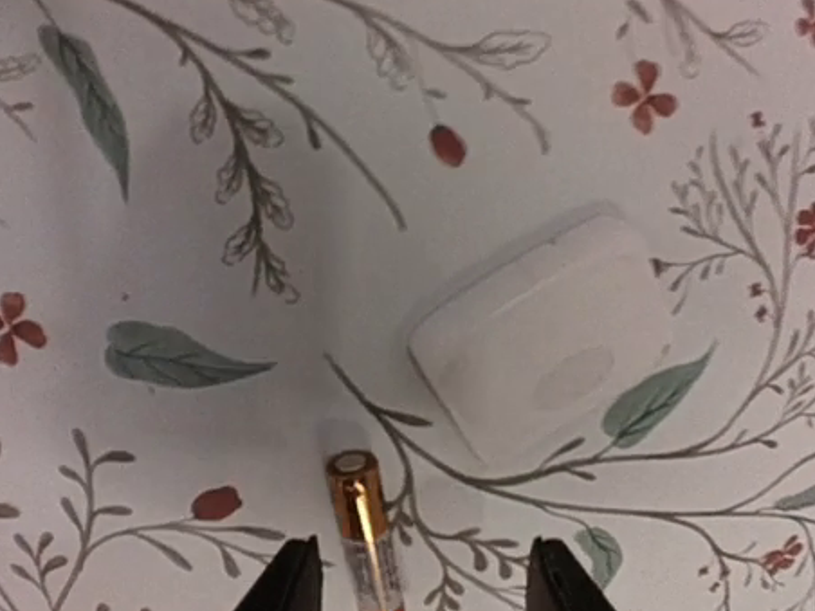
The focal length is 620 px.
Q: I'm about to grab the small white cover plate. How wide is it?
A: 5.0 centimeters
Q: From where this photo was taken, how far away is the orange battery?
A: 11.2 centimeters
